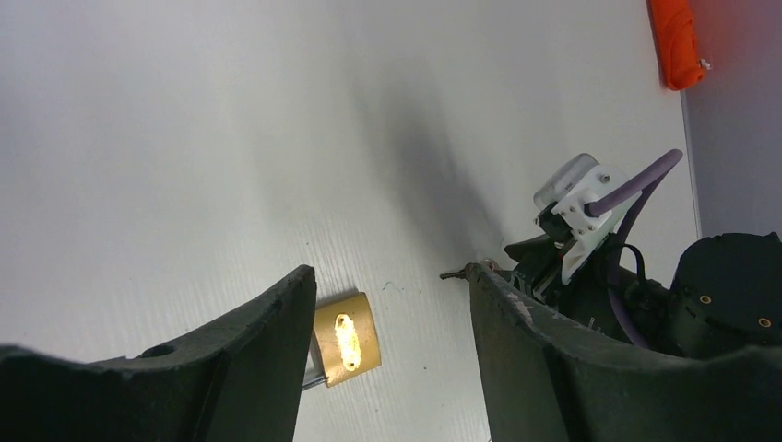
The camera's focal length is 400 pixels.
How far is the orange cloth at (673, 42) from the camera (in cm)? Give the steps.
Physical size ≈ 4.9 cm
Edge pixels: (657, 46), (694, 38)
Size in pixels = √((694 − 657)² + (46 − 38)²) = 38 px
Depth = focal length × physical size ÷ size in pixels = 400 × 4.9 ÷ 38 = 51.6 cm
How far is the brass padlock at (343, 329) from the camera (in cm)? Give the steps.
Physical size ≈ 6.4 cm
Edge pixels: (337, 301), (355, 376)
Size in pixels = √((355 − 337)² + (376 − 301)²) = 77 px
Depth = focal length × physical size ÷ size in pixels = 400 × 6.4 ÷ 77 = 33.2 cm
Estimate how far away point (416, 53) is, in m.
0.367
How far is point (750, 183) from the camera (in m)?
0.590
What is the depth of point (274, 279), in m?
0.312
